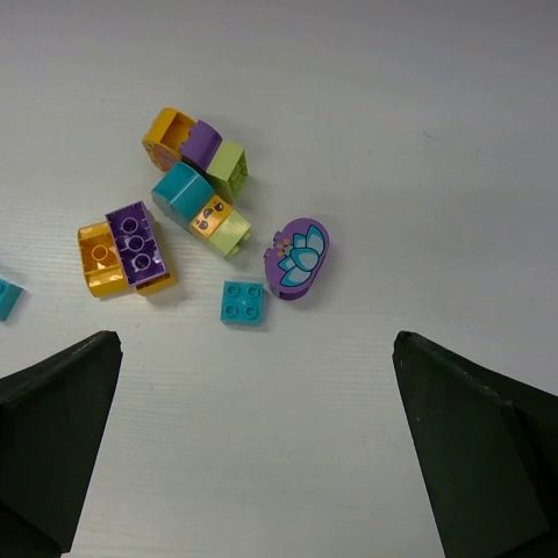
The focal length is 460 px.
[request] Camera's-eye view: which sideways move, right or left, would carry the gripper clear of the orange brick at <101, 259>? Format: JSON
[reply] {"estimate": "right"}
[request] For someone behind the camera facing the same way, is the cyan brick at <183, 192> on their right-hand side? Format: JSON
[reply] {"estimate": "no"}
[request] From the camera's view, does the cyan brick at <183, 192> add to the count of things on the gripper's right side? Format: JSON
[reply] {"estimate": "no"}
